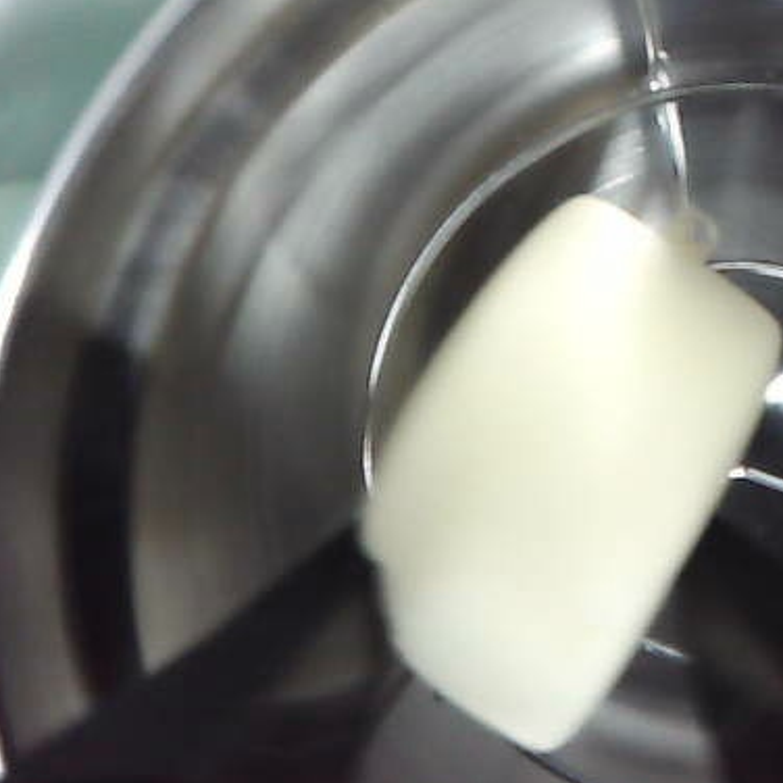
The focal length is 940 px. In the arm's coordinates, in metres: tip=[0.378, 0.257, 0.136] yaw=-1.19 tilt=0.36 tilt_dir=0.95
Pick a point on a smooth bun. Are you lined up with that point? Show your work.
Smooth bun: at (569, 465)
Spot straight below the gripper: (540, 531)
Gap right in the picture ~ 0.007 m
Gap up in the picture ~ 0.014 m
Picture right, in the arm's axes = (cos(yaw), sin(yaw)) = (cos(-1.19), sin(-1.19)) = (0.372, -0.928)
Picture up, in the arm's axes = (-sin(yaw), cos(yaw)) = (0.928, 0.372)
Move = gap right * picture right + gap up * picture up = 0.007 * (0.372, -0.928) + 0.014 * (0.928, 0.372) = (0.016, -0.001) m
Target = tip + move = (0.378, 0.257) + (0.016, -0.001) = (0.394, 0.256) m
Distance to move = sqrt(0.016**2 + (-0.001)**2) = 0.016 m
Lined up (within 0.02 m)? 0.016 < 0.02, so yes
